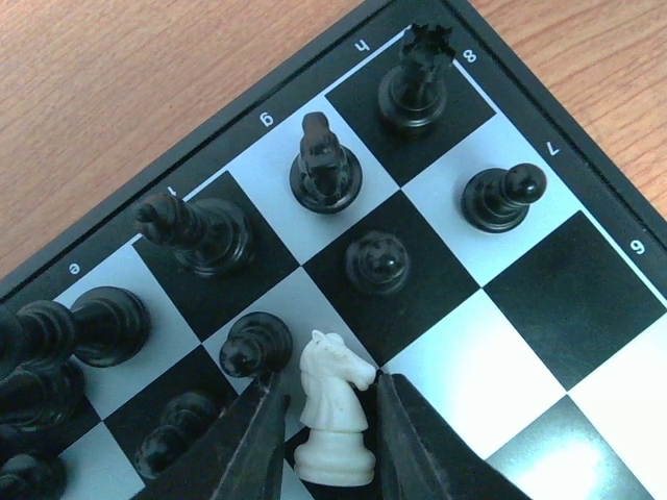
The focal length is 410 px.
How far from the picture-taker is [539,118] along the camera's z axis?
0.337 feet

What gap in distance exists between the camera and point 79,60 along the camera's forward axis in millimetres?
129

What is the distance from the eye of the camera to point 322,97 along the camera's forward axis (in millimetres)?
106

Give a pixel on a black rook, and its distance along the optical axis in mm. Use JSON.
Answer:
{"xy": [419, 73], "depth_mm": 82}

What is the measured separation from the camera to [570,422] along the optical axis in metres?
0.095

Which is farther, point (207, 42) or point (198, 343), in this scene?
point (207, 42)

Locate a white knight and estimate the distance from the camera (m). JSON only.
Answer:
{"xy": [337, 411], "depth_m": 0.087}

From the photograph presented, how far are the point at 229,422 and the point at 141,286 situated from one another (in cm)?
5.2

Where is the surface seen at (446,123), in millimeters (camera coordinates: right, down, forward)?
(30, -33, 104)

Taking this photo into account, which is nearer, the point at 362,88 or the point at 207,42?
the point at 362,88

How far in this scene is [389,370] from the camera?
99 millimetres

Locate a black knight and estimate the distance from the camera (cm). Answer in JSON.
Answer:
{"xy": [325, 163], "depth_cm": 7.3}

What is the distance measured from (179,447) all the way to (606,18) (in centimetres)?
16.2

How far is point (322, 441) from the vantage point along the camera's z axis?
0.085 metres

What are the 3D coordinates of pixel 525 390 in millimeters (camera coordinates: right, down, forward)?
(47, 33, 97)

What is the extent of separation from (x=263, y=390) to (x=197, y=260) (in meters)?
0.033

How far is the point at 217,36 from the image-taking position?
0.416 feet

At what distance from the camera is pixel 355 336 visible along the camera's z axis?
100mm

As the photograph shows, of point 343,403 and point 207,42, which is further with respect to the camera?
point 207,42

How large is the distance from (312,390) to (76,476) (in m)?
0.065
